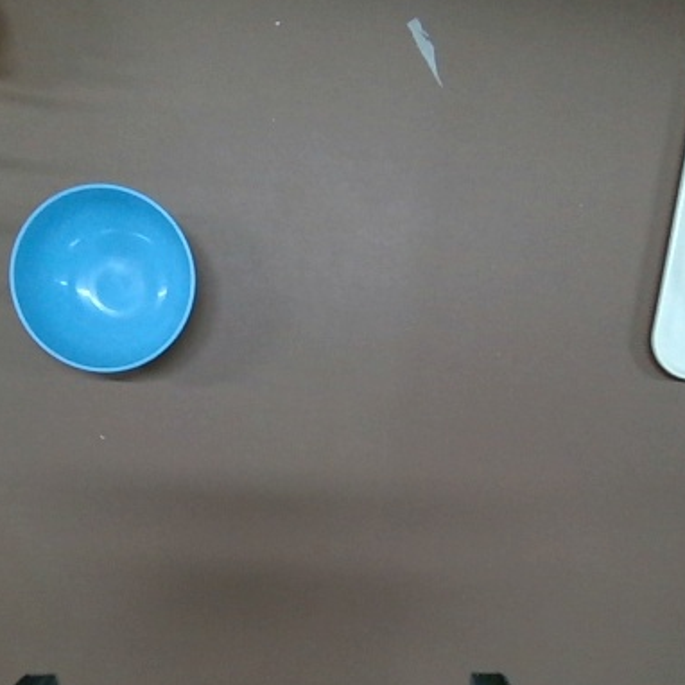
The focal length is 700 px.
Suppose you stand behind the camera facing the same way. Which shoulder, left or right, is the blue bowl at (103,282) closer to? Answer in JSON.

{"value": "left"}

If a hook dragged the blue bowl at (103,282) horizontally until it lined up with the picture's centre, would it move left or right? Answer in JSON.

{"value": "right"}

